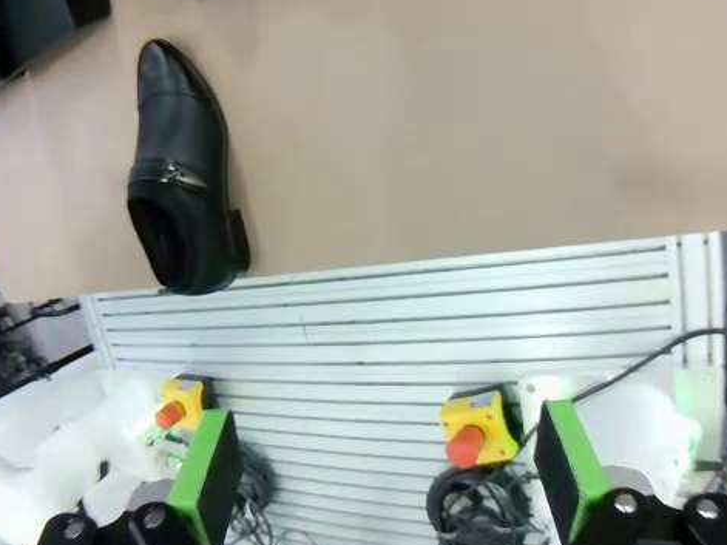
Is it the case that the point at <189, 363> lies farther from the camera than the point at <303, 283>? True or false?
true
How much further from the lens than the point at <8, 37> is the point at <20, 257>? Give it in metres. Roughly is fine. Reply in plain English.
by 0.25 m
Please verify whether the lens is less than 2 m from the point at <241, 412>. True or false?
true
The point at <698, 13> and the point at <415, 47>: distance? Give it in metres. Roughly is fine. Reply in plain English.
0.23 m or so.
